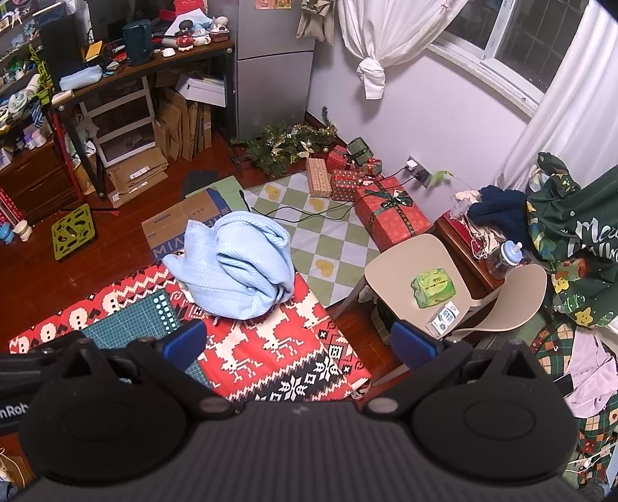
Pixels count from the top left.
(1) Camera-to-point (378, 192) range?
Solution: 1.50 meters
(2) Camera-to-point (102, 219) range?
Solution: 1.50 meters
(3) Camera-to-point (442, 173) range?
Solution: 1.30 meters
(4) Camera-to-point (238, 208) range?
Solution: 1.62 meters
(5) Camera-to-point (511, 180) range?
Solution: 0.99 meters
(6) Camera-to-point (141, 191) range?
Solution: 1.63 meters
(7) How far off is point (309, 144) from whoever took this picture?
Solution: 1.86 meters
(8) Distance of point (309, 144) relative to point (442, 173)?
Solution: 0.92 meters
